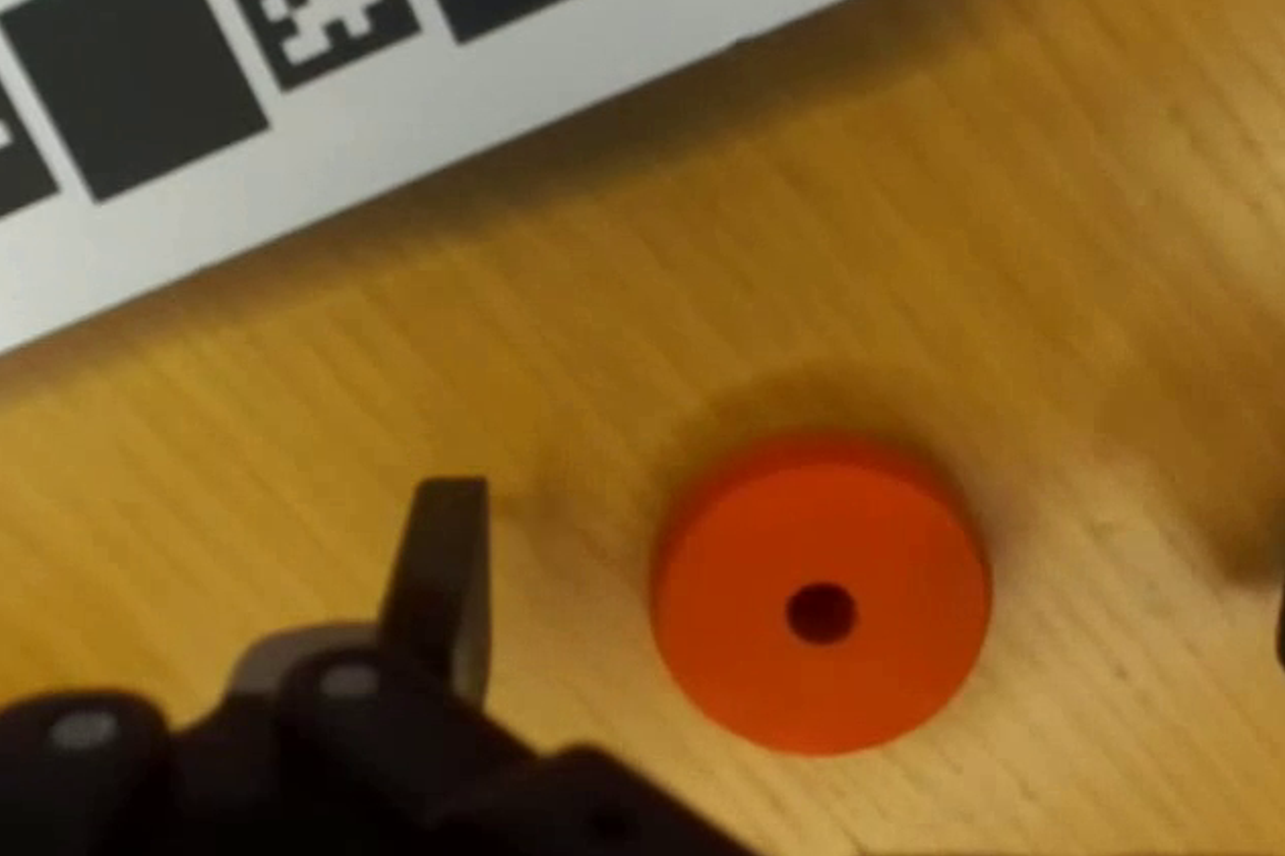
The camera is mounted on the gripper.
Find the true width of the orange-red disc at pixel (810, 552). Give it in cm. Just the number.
3.6
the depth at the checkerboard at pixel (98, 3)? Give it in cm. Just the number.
14.0
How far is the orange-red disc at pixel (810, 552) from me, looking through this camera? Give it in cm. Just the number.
15.9
